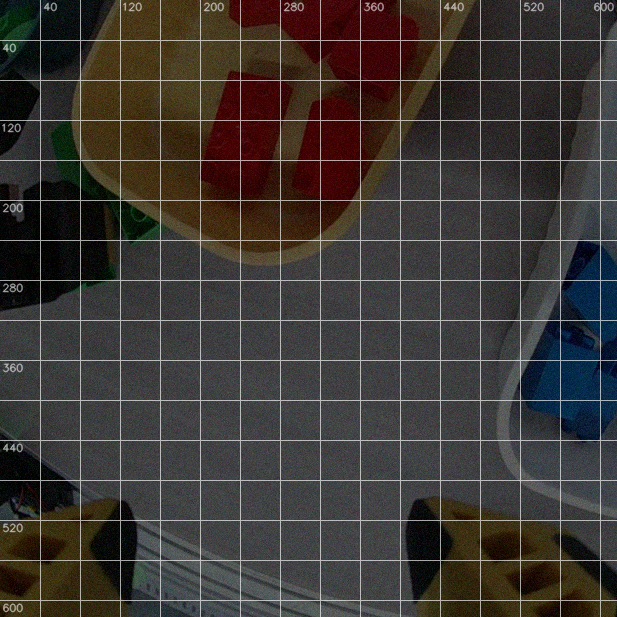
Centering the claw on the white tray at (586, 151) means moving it 125 mm right and 85 mm up.
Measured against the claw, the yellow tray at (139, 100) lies left.
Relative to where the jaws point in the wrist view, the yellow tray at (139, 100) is 96 mm up.
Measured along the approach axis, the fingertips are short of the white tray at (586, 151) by 88 mm.
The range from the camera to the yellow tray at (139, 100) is 221 mm.
